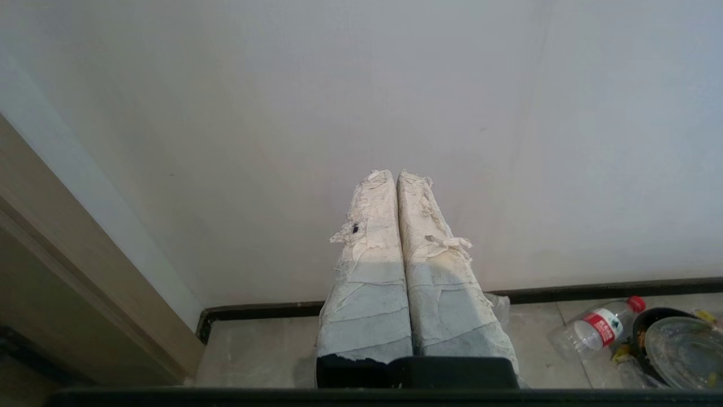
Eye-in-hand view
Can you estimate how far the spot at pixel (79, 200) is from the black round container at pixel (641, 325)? Going straight from the black round container at pixel (641, 325) to the spot at pixel (79, 200) covers 998 millimetres.
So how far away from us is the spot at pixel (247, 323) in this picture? The photo places the spot at pixel (247, 323) at a depth of 842 millimetres.
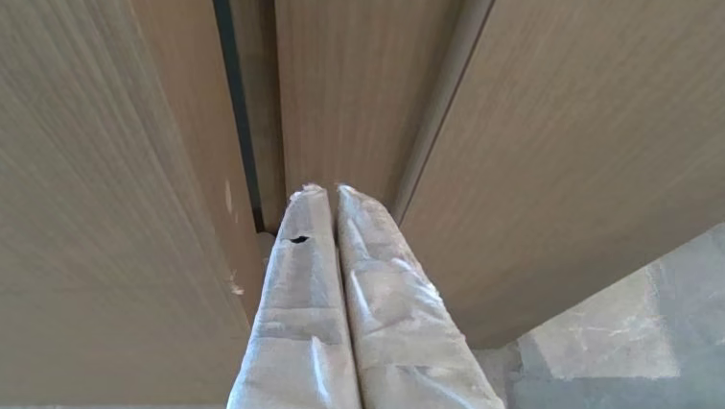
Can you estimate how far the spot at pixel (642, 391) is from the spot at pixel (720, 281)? Going straight from the spot at pixel (720, 281) to the spot at pixel (642, 391) covers 166 millimetres.
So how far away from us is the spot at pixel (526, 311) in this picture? The photo places the spot at pixel (526, 311) at a depth of 554 millimetres.
